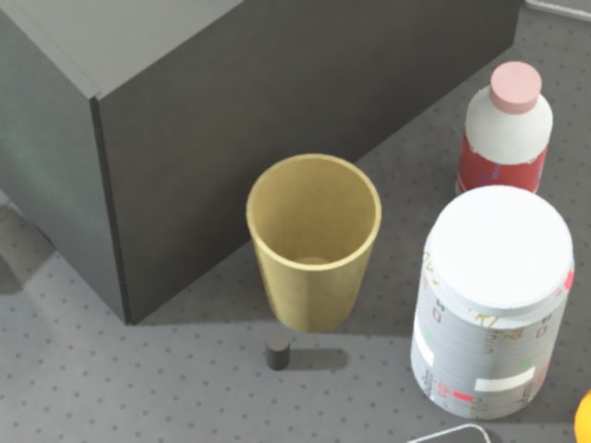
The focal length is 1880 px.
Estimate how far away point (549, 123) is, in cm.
115.3
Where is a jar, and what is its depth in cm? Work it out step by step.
Location: (490, 301)
Endpoints: (420, 283), (560, 322)
Span in pixels = sqrt((560 - 420)^2 + (322 - 283)^2) = 145 px
True span ≈ 8.3 cm
Distance from the camera = focal length * true span / span in pixels = 1880 * 8.3 / 145 = 107.6 cm
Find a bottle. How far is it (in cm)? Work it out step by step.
Location: (505, 132)
Endpoints: (464, 125), (547, 138)
Span in pixels = sqrt((547 - 464)^2 + (138 - 125)^2) = 84 px
True span ≈ 5.1 cm
Distance from the camera = focal length * true span / span in pixels = 1880 * 5.1 / 84 = 114.1 cm
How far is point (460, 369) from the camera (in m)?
1.094
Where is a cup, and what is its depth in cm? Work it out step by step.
Location: (313, 231)
Endpoints: (247, 221), (367, 260)
Span in pixels = sqrt((367 - 247)^2 + (260 - 221)^2) = 126 px
True span ≈ 7.5 cm
Distance from the camera = focal length * true span / span in pixels = 1880 * 7.5 / 126 = 111.9 cm
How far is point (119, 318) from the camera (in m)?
1.185
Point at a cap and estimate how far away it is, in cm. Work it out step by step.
Location: (277, 350)
Endpoints: (266, 350), (289, 350)
Span in pixels = 289 - 266 = 23 px
True span ≈ 1.4 cm
Distance from the camera = focal length * true span / span in pixels = 1880 * 1.4 / 23 = 114.4 cm
